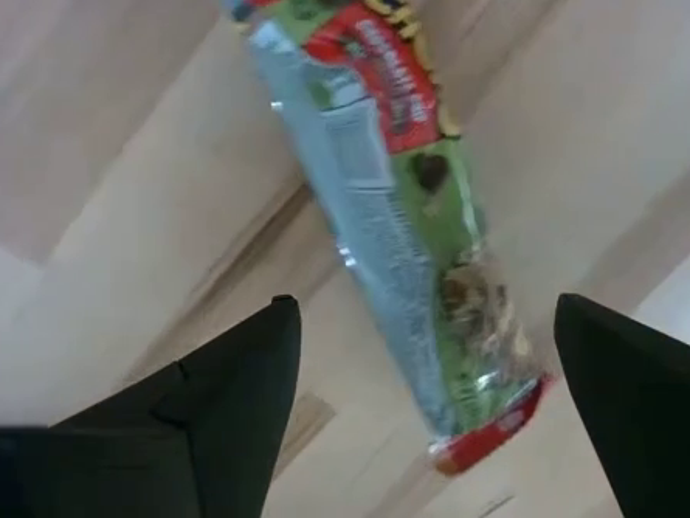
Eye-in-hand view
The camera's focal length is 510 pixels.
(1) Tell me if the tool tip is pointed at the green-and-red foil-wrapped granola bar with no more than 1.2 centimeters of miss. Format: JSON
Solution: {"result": false}
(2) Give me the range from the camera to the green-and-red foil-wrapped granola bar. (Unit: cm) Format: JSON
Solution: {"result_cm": 10}
